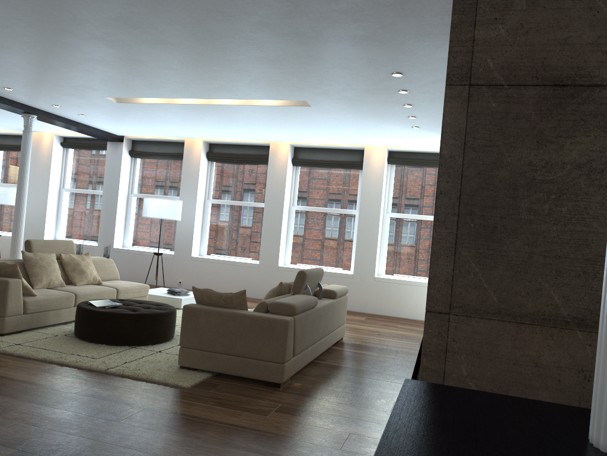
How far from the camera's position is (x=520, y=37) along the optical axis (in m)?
2.26

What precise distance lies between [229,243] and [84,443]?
25.2 ft

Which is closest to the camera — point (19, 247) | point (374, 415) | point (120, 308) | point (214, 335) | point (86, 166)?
point (374, 415)

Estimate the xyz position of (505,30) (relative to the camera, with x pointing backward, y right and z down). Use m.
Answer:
(-2.28, 0.88, -0.85)

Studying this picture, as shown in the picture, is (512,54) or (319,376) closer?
(512,54)

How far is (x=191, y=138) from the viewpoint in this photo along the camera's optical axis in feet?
33.9

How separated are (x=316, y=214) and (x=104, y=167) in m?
5.00

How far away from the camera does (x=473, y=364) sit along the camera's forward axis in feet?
7.43

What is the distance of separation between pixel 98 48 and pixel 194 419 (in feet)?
12.6

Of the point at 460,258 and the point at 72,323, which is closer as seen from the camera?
the point at 460,258

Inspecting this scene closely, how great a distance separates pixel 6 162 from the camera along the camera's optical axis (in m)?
12.4

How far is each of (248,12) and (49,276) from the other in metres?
4.10

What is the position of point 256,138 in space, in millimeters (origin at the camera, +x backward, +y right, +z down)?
(-9721, -871, -1650)

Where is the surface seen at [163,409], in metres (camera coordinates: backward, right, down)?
(-3.69, -0.98, 1.27)

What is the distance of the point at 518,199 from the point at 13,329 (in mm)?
5124

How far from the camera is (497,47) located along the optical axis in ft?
7.50

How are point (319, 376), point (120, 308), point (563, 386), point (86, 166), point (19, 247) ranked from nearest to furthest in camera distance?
point (563, 386)
point (319, 376)
point (120, 308)
point (19, 247)
point (86, 166)

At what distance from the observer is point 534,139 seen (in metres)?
2.23

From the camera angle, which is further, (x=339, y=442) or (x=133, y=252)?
(x=133, y=252)

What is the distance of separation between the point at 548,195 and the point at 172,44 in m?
3.96

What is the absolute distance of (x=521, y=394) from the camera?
2.21 metres

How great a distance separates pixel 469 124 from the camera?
2307mm

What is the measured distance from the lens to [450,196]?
2317 mm
